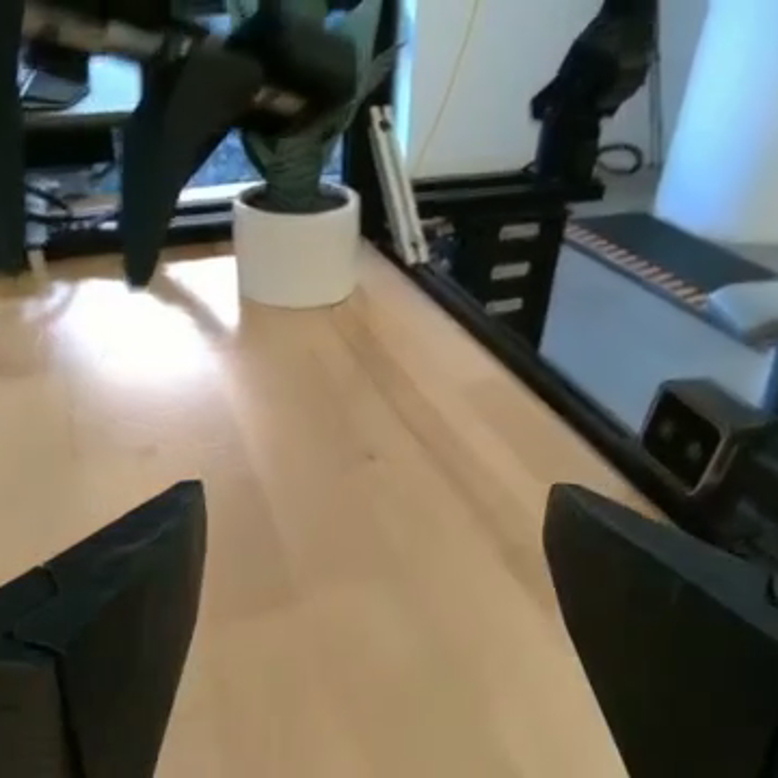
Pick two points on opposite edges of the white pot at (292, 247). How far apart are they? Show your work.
True size ≈ 9.6 cm
Edge pixels: (234, 246), (359, 246)
Size in pixels = 359 − 234 = 125 px
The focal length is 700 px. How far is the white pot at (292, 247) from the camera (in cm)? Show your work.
Depth = focal length × true size ÷ size in pixels = 700 × 9.6 ÷ 125 = 53.8 cm
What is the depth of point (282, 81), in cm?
24.6
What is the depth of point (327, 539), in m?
0.333
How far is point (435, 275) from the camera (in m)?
0.593
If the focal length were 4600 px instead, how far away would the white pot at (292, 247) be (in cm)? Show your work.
Depth = focal length × true size ÷ size in pixels = 4600 × 9.6 ÷ 125 = 353.3 cm
